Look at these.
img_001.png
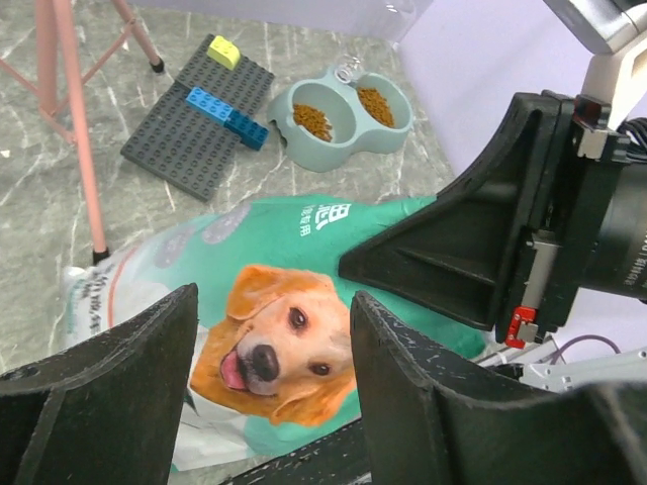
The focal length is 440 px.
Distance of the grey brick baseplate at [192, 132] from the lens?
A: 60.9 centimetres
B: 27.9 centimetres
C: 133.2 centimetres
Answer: A
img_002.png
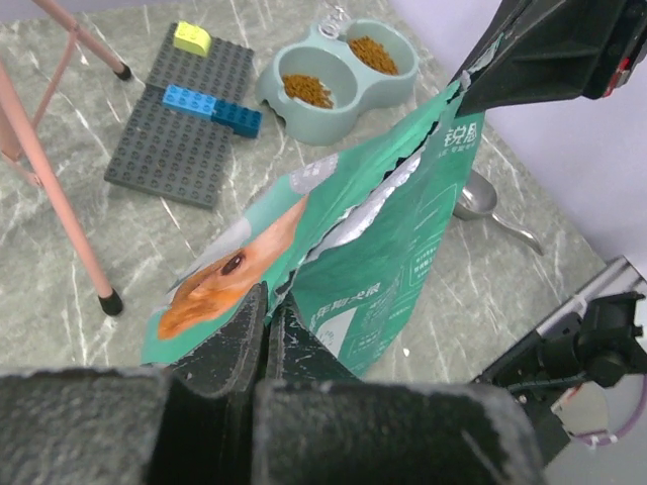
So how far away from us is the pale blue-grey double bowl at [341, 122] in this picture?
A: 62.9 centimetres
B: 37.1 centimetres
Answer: A
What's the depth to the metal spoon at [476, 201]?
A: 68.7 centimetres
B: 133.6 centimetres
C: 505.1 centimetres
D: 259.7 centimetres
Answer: A
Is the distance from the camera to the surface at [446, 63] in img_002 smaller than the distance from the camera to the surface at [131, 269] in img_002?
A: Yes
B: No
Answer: B
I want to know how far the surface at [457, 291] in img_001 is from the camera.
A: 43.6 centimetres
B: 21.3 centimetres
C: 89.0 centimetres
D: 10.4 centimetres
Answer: B
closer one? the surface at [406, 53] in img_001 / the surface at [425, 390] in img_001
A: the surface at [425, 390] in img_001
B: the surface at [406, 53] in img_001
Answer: A
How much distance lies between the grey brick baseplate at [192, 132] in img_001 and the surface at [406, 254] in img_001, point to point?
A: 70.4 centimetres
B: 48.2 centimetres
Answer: B
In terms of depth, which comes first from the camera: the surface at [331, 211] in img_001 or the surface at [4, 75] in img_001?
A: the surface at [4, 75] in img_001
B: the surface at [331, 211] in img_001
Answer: B
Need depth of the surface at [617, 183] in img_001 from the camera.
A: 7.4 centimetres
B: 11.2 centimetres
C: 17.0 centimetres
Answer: C
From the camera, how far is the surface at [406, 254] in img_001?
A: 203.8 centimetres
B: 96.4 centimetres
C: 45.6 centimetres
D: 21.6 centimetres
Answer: D
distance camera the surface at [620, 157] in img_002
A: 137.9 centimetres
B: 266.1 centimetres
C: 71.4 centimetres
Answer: C
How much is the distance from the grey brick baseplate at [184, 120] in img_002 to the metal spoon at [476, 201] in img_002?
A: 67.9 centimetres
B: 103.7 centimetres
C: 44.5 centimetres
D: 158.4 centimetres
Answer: C
